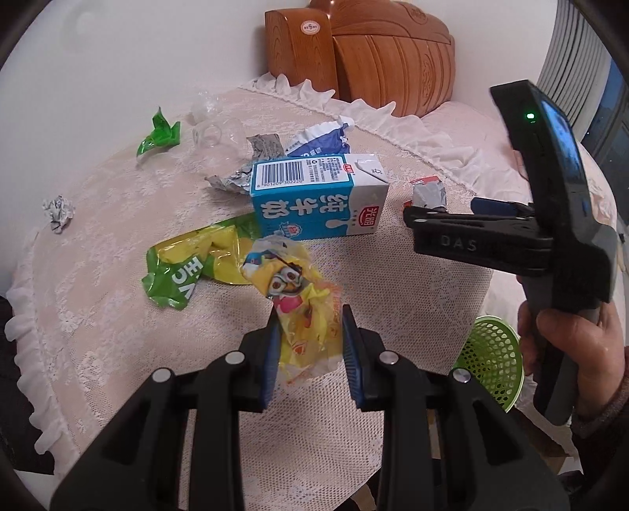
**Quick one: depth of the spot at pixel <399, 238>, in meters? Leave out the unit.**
0.222

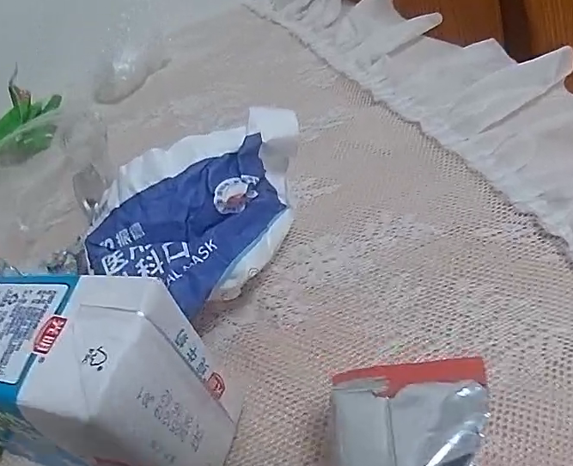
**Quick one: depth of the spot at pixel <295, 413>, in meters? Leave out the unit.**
0.165

